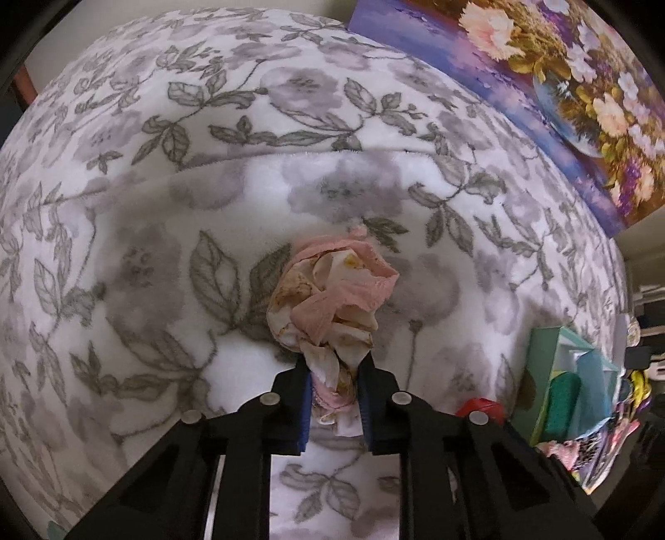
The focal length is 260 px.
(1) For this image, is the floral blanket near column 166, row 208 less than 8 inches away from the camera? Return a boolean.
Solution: true
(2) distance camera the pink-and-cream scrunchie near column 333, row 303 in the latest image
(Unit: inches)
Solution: 4.1 inches
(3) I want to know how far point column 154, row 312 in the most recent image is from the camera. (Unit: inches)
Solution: 4.4 inches
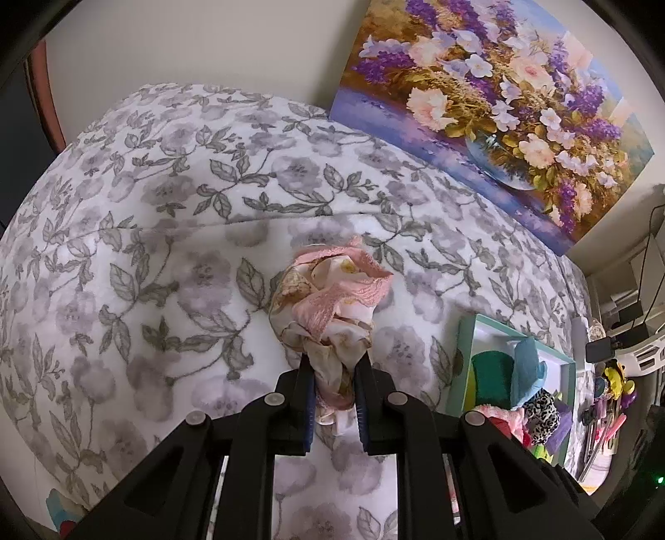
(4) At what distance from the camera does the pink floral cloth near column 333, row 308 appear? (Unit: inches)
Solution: 4.0 inches
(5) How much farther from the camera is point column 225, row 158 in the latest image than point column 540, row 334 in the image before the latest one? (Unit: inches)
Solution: 5.4 inches
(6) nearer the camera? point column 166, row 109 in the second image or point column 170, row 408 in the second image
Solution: point column 170, row 408 in the second image
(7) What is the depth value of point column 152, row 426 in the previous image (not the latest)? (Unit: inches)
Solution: 3.9 inches
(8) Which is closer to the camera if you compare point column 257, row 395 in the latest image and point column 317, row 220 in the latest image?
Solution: point column 257, row 395 in the latest image
